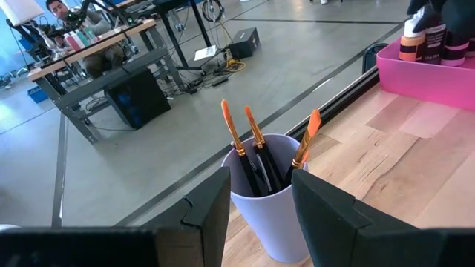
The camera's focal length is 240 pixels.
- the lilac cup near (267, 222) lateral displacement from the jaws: 1.4 centimeters right
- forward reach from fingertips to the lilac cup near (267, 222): 7.3 centimeters
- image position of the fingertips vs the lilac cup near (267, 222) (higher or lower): higher
